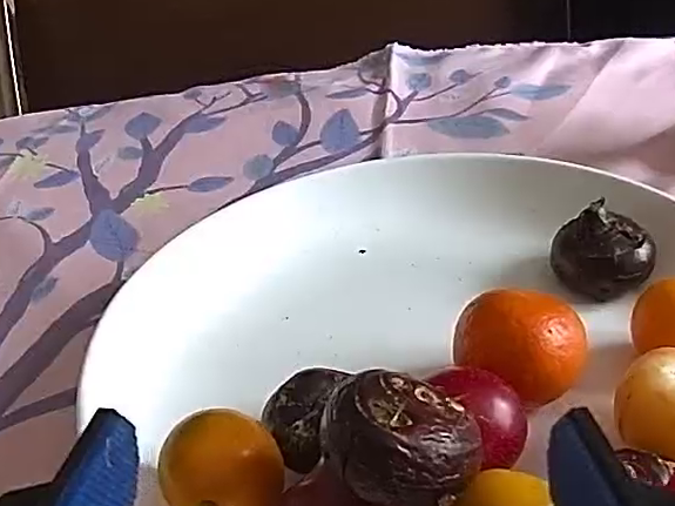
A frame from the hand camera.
Pushing the small orange at 517,334 from its left side in the image, would it travel toward the middle or the edge of the photo?
Answer: the edge
Would cropping away the left half of this picture keep the small orange at 517,334 in view?
Answer: yes
